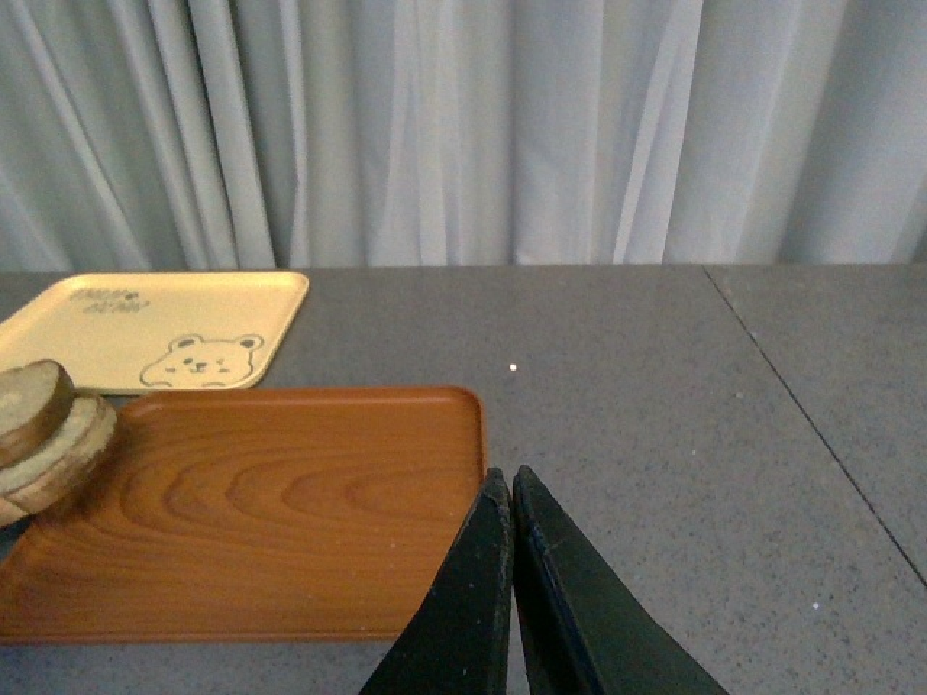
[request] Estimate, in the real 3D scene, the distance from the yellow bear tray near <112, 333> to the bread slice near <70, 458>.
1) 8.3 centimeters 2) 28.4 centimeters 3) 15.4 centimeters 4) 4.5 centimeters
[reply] 2
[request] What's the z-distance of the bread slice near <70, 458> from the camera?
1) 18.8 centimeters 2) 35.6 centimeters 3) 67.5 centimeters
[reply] 2
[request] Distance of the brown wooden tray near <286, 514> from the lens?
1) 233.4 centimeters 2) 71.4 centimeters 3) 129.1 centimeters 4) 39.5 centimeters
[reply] 4
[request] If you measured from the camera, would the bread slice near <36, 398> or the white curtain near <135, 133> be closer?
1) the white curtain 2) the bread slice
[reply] 2
